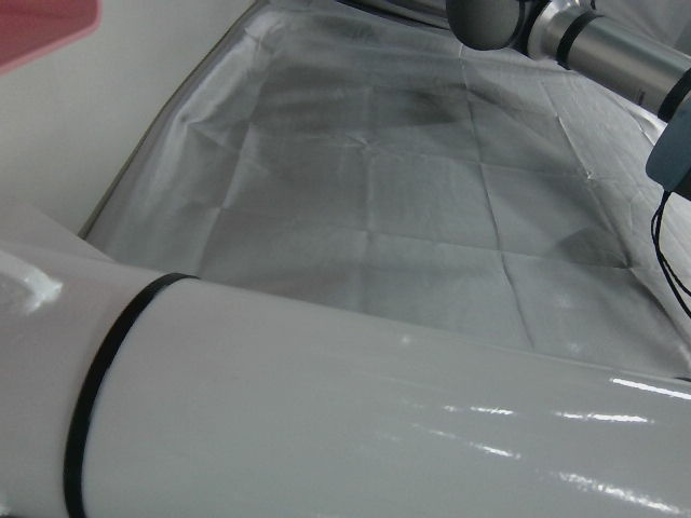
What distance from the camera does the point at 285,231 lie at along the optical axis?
606 mm

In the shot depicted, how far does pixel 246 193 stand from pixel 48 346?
1.516 ft

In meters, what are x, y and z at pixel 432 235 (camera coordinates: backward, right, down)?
(-0.645, 0.110, -0.030)

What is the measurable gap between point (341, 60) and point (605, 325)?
67.5 cm

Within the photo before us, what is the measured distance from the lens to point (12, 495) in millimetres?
195

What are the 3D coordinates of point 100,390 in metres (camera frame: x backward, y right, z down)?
(-0.189, -0.094, 0.050)

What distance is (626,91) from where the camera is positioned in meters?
0.75

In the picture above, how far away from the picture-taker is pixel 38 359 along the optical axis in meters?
0.19

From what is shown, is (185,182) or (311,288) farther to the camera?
(185,182)

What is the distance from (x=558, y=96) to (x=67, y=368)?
3.500 ft

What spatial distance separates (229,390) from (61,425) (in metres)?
0.06

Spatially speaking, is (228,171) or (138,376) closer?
(138,376)

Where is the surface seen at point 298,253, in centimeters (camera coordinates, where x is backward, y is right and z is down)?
(-58.4, -5.7, -0.7)

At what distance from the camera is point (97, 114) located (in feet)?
1.66

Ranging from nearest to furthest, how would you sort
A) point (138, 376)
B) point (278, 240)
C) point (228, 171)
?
point (138, 376) → point (278, 240) → point (228, 171)

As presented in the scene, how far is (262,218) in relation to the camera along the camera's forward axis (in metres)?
0.61

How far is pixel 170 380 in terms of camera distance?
0.636 ft

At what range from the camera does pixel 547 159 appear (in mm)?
832

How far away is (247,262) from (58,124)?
0.22 m

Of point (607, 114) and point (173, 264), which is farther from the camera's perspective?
point (607, 114)

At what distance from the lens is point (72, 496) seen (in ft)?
0.62

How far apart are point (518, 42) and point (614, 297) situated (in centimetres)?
45.7

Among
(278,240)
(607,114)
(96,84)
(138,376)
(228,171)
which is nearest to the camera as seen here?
(138,376)
